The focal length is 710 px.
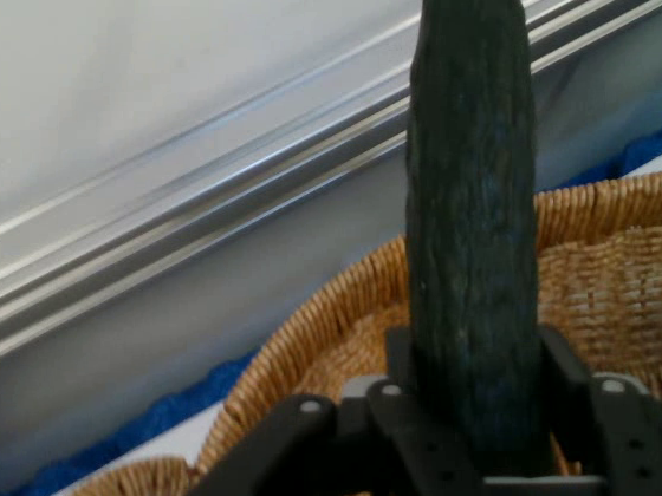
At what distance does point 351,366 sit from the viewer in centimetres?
26.9

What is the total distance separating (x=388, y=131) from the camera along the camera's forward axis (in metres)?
0.443

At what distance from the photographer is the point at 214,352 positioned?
546 mm

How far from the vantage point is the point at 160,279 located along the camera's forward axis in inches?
17.67

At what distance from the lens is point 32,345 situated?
1.424 feet

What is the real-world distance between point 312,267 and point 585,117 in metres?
0.305

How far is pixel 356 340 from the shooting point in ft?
0.893

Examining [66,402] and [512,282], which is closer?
[512,282]

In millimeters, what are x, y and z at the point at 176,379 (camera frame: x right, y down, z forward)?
(-116, 99, 543)

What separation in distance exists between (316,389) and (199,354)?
11.60 inches

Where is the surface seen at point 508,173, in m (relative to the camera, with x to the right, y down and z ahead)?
(0.035, -0.015, 0.141)

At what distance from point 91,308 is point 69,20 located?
0.165 m

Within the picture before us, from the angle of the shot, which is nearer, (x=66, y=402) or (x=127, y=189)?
(x=127, y=189)

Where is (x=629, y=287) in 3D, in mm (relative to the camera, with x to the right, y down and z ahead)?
(115, 15, 276)

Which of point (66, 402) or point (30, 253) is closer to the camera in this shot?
point (30, 253)

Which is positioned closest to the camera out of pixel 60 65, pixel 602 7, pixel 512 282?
pixel 512 282

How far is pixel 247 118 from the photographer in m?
0.454

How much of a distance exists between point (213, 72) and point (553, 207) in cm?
27.4

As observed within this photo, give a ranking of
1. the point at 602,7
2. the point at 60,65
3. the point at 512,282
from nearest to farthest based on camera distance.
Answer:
the point at 512,282
the point at 60,65
the point at 602,7

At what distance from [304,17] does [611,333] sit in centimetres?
28.5

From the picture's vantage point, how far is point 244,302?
1.730ft

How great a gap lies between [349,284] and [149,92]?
24.2cm

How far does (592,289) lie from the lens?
0.276m
